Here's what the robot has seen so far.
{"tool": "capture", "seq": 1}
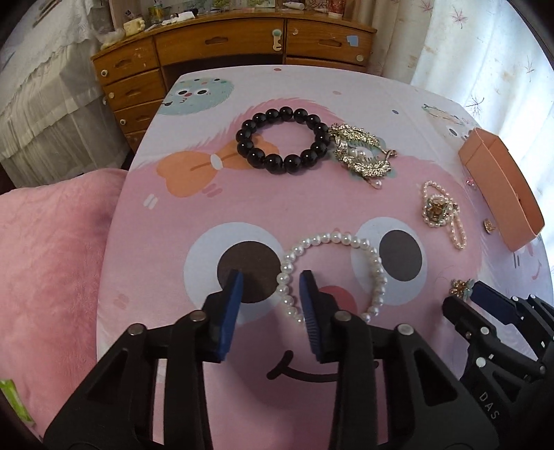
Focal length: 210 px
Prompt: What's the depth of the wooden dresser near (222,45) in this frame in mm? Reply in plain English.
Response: It's about 590 mm away.

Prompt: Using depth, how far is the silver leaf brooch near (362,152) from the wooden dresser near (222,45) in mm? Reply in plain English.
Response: Around 760 mm.

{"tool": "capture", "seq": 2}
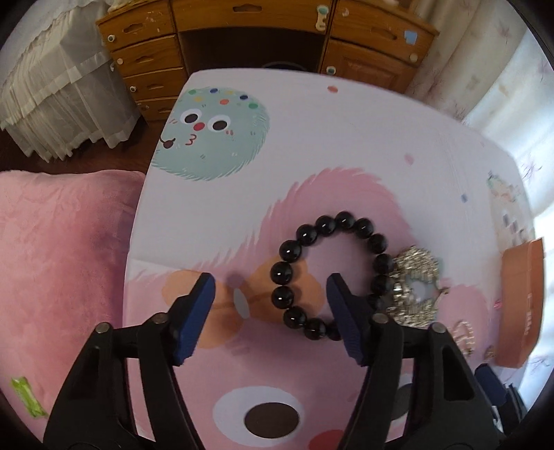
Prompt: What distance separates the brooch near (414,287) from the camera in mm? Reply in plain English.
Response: 141 mm, roughly.

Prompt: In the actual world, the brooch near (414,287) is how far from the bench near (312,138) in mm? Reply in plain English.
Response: Somewhere around 159 mm.

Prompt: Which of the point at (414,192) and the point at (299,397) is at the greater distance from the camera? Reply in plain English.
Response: The point at (414,192) lies farther out.

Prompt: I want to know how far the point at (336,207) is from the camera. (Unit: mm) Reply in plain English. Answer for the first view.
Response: Approximately 160 mm.

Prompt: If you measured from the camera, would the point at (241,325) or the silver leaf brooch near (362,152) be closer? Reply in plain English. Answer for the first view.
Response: That's the point at (241,325).

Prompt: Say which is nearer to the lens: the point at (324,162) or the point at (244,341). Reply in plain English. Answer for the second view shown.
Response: The point at (244,341) is the nearer one.

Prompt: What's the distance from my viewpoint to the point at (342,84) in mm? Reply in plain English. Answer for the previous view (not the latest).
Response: I'd say 280 mm.

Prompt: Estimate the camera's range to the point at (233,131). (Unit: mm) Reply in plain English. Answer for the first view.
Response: Roughly 205 mm from the viewpoint.

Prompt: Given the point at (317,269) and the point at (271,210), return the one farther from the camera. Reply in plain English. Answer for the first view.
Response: The point at (271,210) is deeper.

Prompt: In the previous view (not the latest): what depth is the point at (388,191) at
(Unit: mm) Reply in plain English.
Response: Maybe 170 mm.

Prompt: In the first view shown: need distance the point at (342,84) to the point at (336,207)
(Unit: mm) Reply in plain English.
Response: They're about 246 mm apart.

